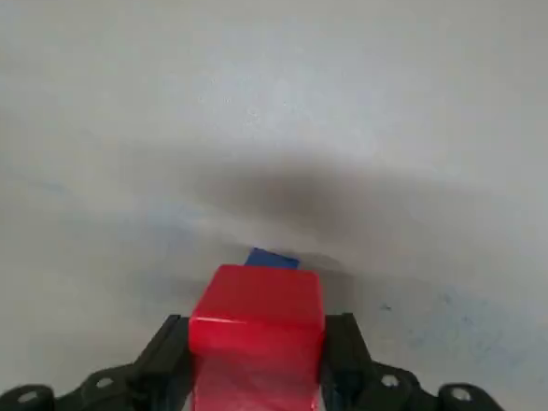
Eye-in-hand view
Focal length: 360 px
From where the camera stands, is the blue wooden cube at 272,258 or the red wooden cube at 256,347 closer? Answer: The red wooden cube
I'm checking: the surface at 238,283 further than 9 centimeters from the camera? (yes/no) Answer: Yes
